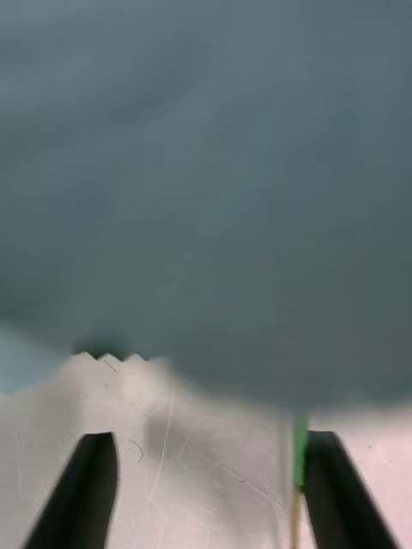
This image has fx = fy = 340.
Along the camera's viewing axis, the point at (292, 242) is 0.100 m out.
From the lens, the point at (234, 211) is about 0.099 m away.
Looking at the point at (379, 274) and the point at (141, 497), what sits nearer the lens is the point at (379, 274).
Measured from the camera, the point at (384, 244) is 0.097 m away.
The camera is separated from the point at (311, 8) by 0.085 m.
